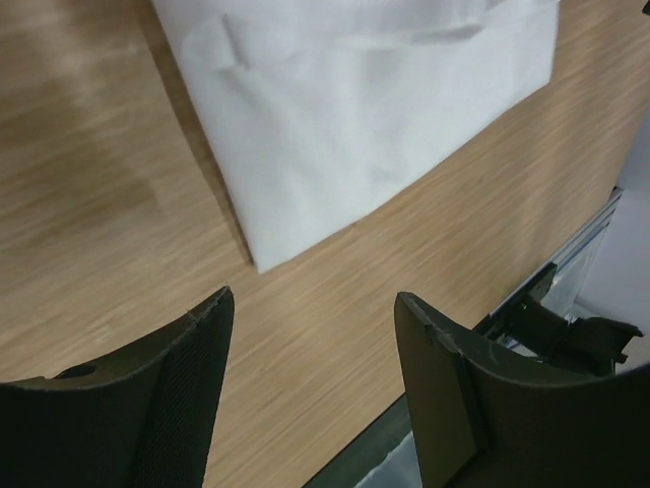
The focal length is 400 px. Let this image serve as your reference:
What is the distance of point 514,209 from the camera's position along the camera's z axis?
411 millimetres

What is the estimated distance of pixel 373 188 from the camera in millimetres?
220

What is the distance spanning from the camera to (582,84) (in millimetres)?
374

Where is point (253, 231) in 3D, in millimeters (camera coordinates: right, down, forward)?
(-35, -7, 194)

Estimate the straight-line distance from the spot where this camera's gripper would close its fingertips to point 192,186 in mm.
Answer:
74

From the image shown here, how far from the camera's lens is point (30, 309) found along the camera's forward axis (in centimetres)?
15.4

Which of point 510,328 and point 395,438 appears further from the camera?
point 510,328

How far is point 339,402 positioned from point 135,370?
320 mm

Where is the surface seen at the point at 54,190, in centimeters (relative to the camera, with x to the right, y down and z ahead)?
(-9.7, -2.0, 14.0)

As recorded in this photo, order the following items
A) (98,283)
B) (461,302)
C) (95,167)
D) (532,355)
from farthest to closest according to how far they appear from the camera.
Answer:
(532,355), (461,302), (98,283), (95,167)

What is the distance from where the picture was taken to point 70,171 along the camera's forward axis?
140 mm

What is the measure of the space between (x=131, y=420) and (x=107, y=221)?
112 millimetres

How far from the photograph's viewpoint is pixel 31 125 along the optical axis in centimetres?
12.8

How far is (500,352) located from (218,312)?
3.17 inches

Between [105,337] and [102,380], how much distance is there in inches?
5.19

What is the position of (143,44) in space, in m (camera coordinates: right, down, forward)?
(-0.063, -0.070, 0.136)

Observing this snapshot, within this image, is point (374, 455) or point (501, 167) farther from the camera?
point (374, 455)

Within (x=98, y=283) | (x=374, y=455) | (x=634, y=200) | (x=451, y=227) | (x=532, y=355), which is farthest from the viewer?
(x=634, y=200)

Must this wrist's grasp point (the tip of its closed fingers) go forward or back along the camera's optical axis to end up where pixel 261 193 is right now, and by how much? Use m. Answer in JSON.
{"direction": "forward", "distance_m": 0.031}

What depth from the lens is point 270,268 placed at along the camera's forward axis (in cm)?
22.9

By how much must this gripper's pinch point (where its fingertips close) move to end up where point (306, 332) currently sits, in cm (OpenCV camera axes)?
(-1.1, 4.3, 13.1)

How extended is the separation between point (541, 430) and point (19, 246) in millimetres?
167

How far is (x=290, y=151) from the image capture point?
171mm

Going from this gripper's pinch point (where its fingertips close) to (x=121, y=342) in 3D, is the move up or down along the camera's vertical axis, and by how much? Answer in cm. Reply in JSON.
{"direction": "down", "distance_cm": 2.7}

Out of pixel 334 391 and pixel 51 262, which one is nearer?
pixel 51 262

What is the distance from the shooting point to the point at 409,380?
125 mm

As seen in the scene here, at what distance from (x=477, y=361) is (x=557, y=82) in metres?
0.350
